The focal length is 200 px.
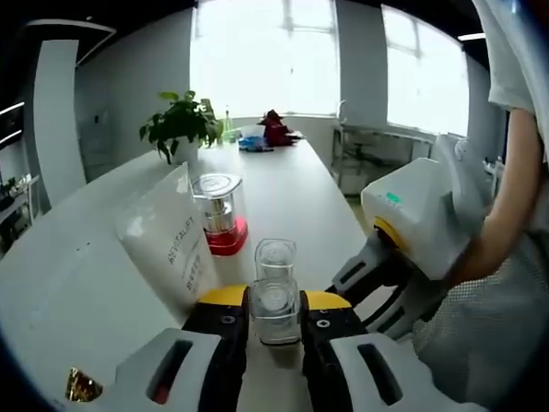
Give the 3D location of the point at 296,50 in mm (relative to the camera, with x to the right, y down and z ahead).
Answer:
(250, -1788, 1706)

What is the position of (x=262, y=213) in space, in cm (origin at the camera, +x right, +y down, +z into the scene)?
(-2.5, 1.6, 41.8)

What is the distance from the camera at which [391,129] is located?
1987 mm

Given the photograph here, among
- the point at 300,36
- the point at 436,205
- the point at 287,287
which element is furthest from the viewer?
the point at 300,36

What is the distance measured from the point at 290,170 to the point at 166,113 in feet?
1.94

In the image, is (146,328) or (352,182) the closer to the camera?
(146,328)

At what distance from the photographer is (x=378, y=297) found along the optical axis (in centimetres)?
21.3

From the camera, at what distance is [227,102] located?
2.05 meters

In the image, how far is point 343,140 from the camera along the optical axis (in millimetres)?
1839

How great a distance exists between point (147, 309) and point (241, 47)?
8.228 feet

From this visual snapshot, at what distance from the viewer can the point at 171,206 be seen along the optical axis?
0.08m

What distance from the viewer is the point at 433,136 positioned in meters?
1.96

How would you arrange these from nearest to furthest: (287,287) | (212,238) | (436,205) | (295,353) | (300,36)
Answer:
(436,205), (287,287), (212,238), (295,353), (300,36)

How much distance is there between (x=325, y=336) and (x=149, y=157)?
133.1cm

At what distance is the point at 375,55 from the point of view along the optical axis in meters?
1.60

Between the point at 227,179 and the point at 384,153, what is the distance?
7.413 ft

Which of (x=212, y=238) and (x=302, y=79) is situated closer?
(x=212, y=238)

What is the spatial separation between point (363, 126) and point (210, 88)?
6.192ft

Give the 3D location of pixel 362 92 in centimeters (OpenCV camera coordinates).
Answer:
(103.8, -132.6, 184.0)

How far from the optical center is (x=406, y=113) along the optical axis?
1928 mm

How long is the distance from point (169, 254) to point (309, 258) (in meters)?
0.25

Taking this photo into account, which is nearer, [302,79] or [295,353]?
[295,353]

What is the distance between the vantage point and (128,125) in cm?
199.1
